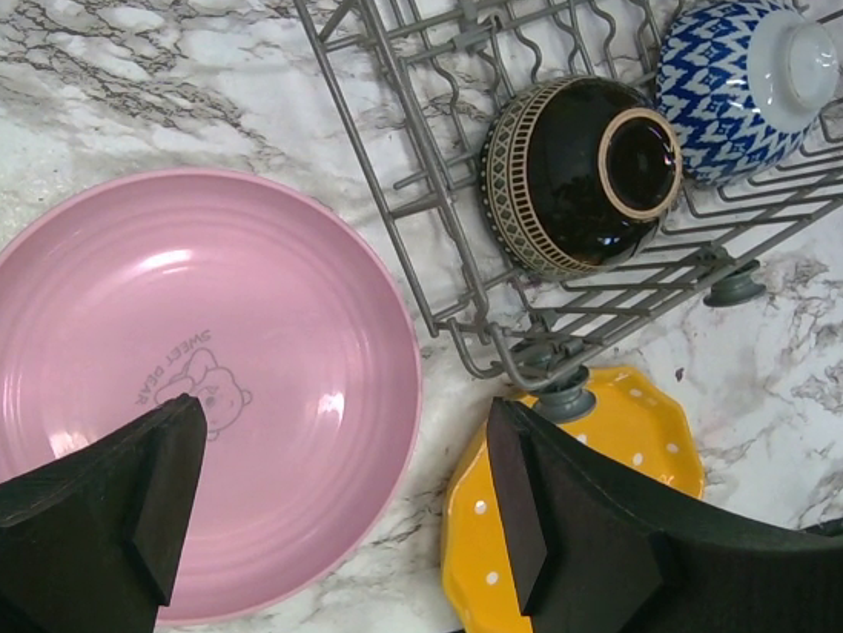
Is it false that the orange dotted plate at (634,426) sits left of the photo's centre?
yes
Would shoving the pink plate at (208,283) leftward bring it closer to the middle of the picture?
no
